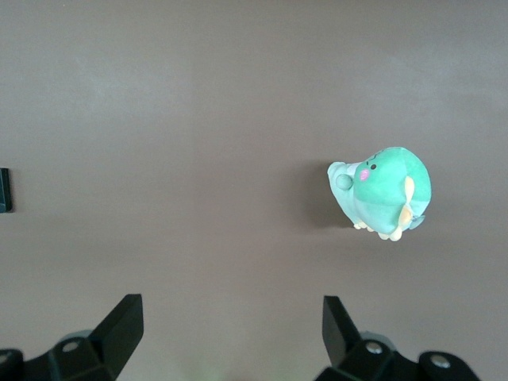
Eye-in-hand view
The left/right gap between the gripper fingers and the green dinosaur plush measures 18 centimeters to the right.
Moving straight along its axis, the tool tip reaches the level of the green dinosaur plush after 25 centimeters.
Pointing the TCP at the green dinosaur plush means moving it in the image up.
